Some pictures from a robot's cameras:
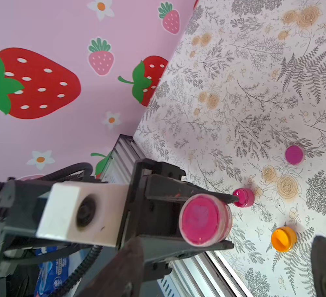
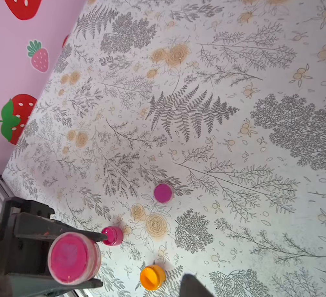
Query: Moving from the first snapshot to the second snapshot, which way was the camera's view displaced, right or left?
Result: right
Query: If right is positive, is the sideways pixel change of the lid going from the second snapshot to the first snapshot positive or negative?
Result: positive
